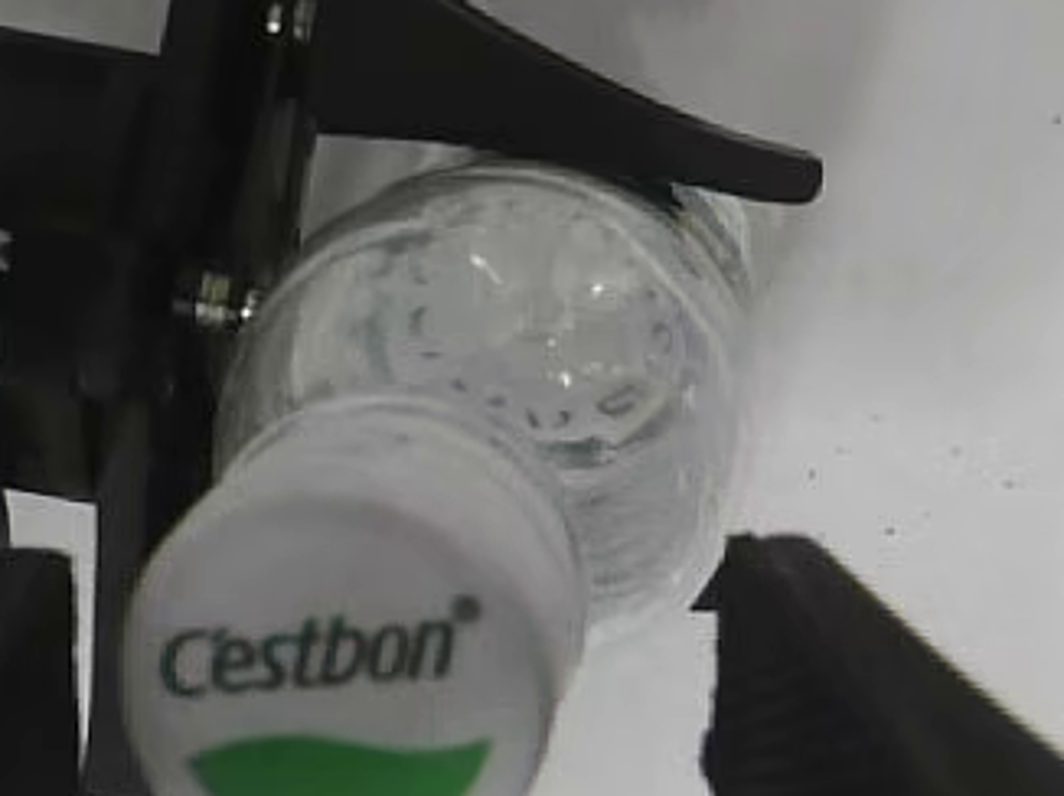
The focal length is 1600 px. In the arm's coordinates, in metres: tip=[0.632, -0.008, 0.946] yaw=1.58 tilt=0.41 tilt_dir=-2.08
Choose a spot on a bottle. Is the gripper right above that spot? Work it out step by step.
Bottle: at (383, 562)
Where the gripper would land: (620, 394)
Error right in the image ≈ 0.011 m (as if seen from straight overhead; perspective puts the point's pixel left of the landing spot)
Error up in the image ≈ 0.023 m (as if seen from straight overhead; perspective puts the point's pixel below the landing spot)
Image right, in the arm's axes = (cos(yaw), sin(yaw)) = (cos(1.58), sin(1.58)) = (-0.009, 1.000)
Image up, in the arm's axes = (-sin(yaw), cos(yaw)) = (-1.000, -0.009)
Move = error right × image right + error up × image up = 0.011 × (-0.009, 1.000) + 0.023 × (-1.000, -0.009) = (-0.023, 0.011) m
Goal = tip + move = (0.632, -0.008) + (-0.023, 0.011) = (0.609, 0.003) m
Length of the move = √((-0.023)² + 0.011²) = 0.025 m
Lined up (within 0.02 m)? 0.025 ≥ 0.02, so no
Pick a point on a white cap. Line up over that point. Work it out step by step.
White cap: at (354, 637)
Where the gripper would land: (620, 394)
Error right in the image ≈ 0.010 m (as if seen from straight overhead; perspective puts the point's pixel left of the landing spot)
Error up in the image ≈ 0.019 m (as if seen from straight overhead; perspective puts the point's pixel below the landing spot)
Image right, in the arm's axes = (cos(yaw), sin(yaw)) = (cos(1.58), sin(1.58)) = (-0.009, 1.000)
Image up, in the arm's axes = (-sin(yaw), cos(yaw)) = (-1.000, -0.009)
Move = error right × image right + error up × image up = 0.010 × (-0.009, 1.000) + 0.019 × (-1.000, -0.009) = (-0.019, 0.010) m
Goal = tip + move = (0.632, -0.008) + (-0.019, 0.010) = (0.613, 0.002) m
Length of the move = √((-0.019)² + 0.010²) = 0.021 m
Lined up before moving (within 0.02 m)? 0.021 ≥ 0.02, so no
